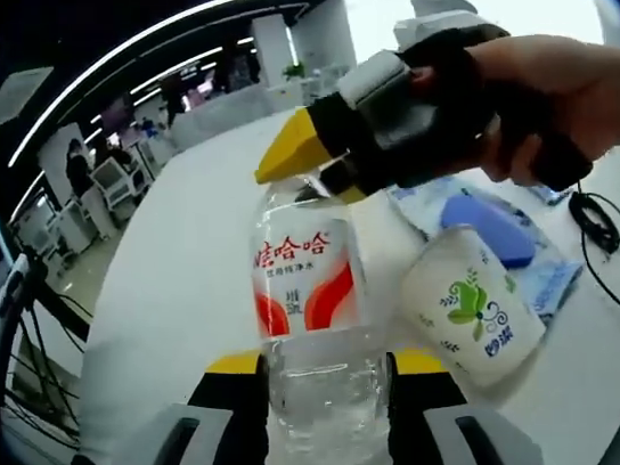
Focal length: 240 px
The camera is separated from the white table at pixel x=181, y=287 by 9 inches.
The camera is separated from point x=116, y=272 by 12 inches.
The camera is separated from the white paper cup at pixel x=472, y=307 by 4 inches.
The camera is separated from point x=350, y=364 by 3 inches.
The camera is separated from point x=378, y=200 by 11 inches.
